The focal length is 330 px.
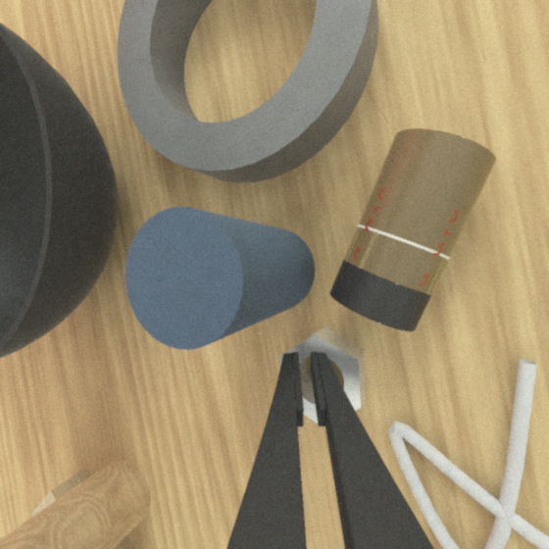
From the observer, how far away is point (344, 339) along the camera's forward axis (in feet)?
0.46

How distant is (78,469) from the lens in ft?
0.69

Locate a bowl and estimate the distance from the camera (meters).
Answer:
(69,195), 0.121 meters

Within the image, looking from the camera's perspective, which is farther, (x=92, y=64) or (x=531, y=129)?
(x=92, y=64)

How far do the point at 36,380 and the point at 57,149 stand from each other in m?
0.18

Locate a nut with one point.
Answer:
(339, 354)

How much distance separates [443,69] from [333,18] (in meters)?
0.05

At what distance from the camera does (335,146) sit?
0.14 metres

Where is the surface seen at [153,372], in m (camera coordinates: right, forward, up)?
(-0.069, 0.184, -0.055)

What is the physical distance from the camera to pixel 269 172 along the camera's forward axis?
142 mm

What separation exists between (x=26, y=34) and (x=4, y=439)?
11.09 inches

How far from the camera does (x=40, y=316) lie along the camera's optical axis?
131 mm

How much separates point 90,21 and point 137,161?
0.09 metres

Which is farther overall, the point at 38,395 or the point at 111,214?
the point at 38,395

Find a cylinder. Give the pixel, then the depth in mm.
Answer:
(212, 275), 85 mm

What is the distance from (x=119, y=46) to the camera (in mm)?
151

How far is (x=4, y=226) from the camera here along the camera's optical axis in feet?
0.69

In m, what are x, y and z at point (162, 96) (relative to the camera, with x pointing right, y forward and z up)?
(-0.049, 0.143, 0.078)

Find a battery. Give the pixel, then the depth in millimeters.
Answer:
[411, 225], 100 millimeters

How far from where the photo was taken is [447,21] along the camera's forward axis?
122mm

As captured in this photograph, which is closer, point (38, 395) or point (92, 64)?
point (92, 64)
